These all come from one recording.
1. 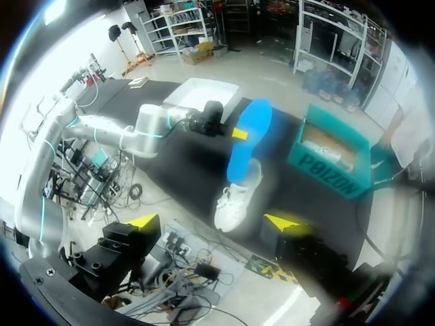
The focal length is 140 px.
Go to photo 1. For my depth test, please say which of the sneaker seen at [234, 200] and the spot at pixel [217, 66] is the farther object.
The spot at pixel [217, 66] is the farther one.
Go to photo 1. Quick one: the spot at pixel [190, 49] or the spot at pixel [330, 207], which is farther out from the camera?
The farther one is the spot at pixel [190, 49].
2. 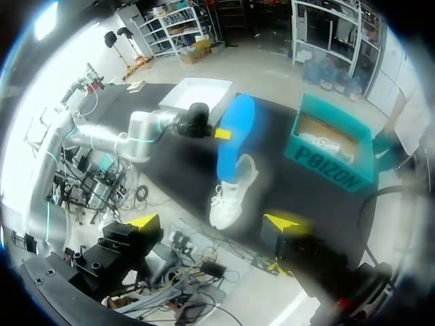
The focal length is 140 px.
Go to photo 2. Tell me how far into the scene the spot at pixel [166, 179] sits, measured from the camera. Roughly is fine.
It's about 67 centimetres away.
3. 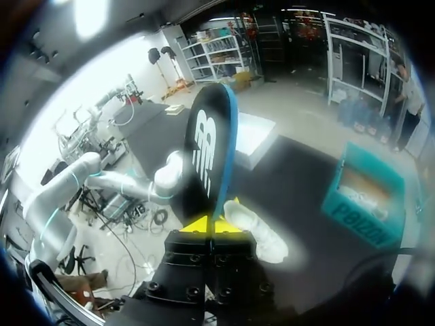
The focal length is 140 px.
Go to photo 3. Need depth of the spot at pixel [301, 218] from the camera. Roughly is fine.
45 centimetres or so.
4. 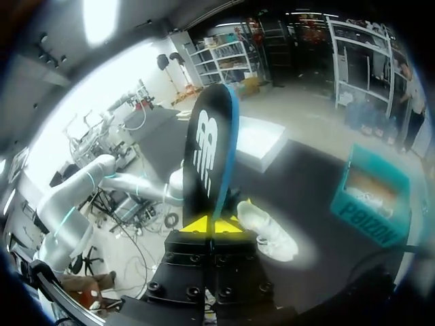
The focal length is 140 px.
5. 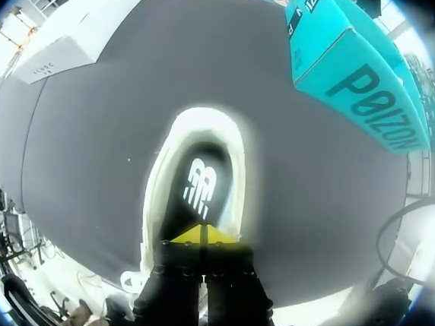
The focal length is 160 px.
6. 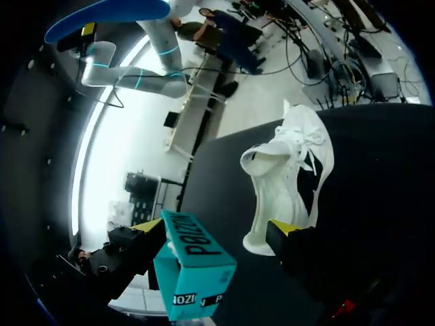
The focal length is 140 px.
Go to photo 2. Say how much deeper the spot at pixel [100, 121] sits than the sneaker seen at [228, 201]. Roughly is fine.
About 74 centimetres.
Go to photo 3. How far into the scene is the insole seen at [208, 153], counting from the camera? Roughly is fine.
That's 12 centimetres.
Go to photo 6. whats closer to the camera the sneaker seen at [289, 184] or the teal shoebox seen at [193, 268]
The sneaker is the nearer one.
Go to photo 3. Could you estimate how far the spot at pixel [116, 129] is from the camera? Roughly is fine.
Roughly 333 centimetres from the viewpoint.
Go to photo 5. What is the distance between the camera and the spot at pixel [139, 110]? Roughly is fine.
It's 20 centimetres away.
